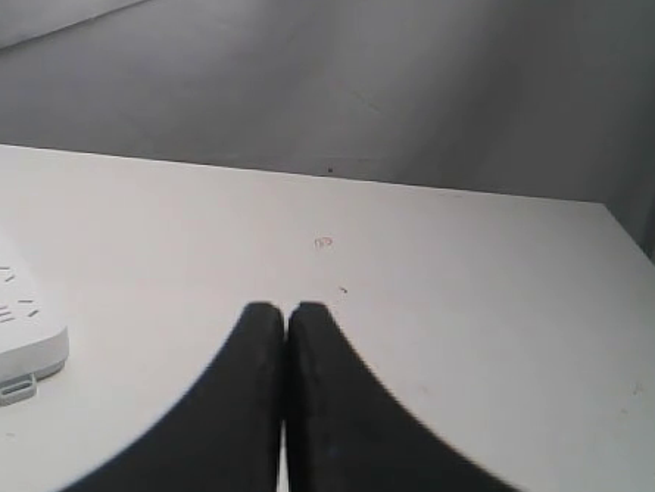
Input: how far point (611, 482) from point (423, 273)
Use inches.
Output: 8 inches
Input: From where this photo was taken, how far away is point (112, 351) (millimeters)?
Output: 442 millimeters
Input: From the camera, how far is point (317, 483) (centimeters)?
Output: 7 centimeters
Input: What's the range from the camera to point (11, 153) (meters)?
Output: 0.67 meters
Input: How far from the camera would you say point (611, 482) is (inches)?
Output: 16 inches
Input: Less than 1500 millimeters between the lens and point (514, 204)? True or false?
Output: true
